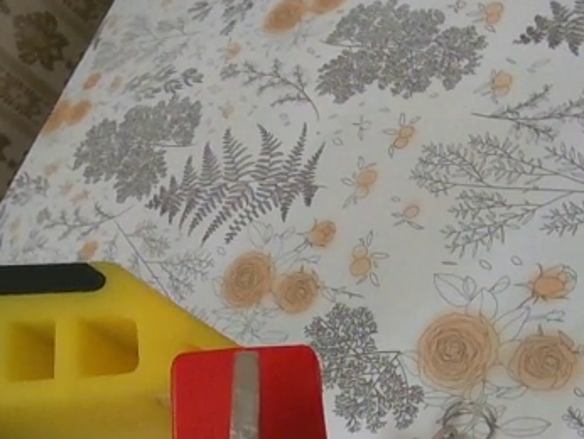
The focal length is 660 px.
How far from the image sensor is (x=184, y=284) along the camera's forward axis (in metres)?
0.45

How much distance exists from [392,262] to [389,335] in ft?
0.14

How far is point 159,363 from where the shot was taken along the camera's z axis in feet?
0.34

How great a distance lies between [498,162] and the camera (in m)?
0.37

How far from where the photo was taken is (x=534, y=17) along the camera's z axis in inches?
16.04

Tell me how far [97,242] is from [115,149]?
0.319 feet

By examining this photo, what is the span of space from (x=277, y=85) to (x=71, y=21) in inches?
15.87

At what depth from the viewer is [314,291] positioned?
391 mm

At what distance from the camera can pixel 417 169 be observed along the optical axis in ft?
1.30

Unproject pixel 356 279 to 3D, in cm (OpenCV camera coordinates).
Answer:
(3.7, 3.5, 38.0)

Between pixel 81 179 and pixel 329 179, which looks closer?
pixel 329 179

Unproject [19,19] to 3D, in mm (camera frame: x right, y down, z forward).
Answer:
(-309, -226, 735)

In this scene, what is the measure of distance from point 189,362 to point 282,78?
437 mm

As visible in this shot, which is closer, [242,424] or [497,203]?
[242,424]

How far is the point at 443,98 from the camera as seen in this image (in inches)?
16.26

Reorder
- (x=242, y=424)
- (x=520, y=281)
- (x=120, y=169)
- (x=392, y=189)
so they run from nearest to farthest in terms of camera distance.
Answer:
(x=242, y=424), (x=520, y=281), (x=392, y=189), (x=120, y=169)

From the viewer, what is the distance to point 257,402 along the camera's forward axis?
0.07 metres
